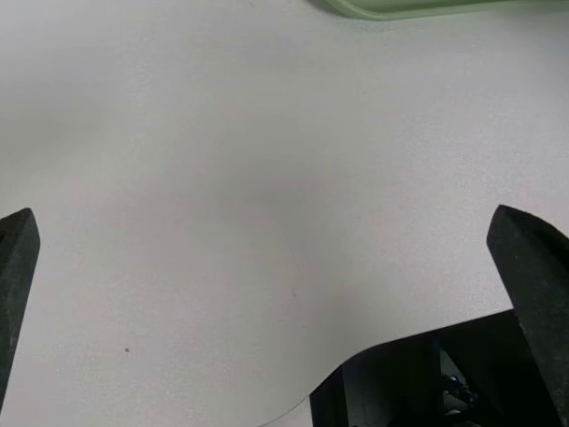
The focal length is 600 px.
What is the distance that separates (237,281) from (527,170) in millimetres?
152

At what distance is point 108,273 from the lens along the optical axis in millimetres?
234

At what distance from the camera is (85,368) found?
235mm

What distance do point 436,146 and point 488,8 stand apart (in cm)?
6.1

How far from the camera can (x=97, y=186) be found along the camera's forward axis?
22.8 centimetres

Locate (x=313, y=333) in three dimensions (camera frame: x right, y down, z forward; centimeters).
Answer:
(1.2, 5.4, 27.3)

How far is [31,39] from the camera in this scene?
21.1 cm

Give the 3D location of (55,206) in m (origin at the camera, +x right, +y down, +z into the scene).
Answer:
(-0.088, -0.003, 0.222)

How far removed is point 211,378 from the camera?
257mm

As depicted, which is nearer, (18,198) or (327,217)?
(18,198)

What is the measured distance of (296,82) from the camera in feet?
0.830

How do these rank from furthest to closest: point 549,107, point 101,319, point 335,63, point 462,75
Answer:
point 549,107 → point 462,75 → point 335,63 → point 101,319

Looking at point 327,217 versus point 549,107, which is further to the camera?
point 549,107

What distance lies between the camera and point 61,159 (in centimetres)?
22.1

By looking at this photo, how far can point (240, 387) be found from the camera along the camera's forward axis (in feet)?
0.864

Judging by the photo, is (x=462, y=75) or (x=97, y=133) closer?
(x=97, y=133)

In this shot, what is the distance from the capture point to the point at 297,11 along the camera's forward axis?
249 mm

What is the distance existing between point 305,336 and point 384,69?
121mm

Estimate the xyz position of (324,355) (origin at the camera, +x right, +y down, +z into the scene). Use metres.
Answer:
(0.018, 0.065, 0.277)

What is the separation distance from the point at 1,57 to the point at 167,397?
151 mm

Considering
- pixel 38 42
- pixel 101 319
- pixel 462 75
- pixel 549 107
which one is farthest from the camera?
pixel 549 107

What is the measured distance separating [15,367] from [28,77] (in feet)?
0.368

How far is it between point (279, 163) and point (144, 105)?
61 millimetres
